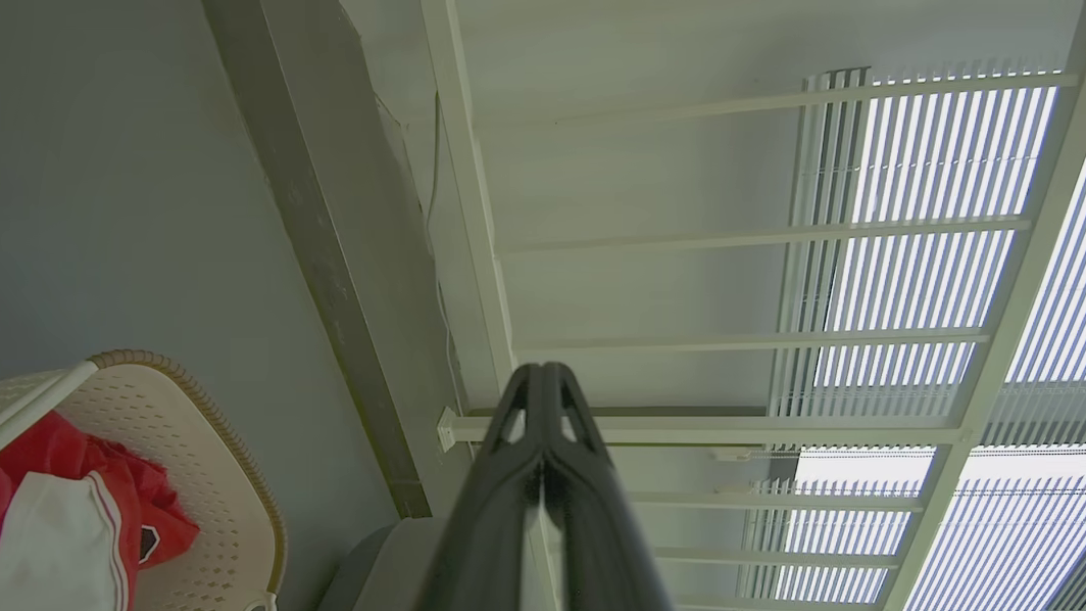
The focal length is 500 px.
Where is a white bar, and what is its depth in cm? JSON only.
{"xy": [875, 228], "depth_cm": 75.5}
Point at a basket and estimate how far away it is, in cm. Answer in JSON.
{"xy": [127, 394], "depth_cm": 39.0}
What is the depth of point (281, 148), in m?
0.65
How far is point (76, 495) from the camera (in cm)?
36.7
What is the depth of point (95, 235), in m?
0.45
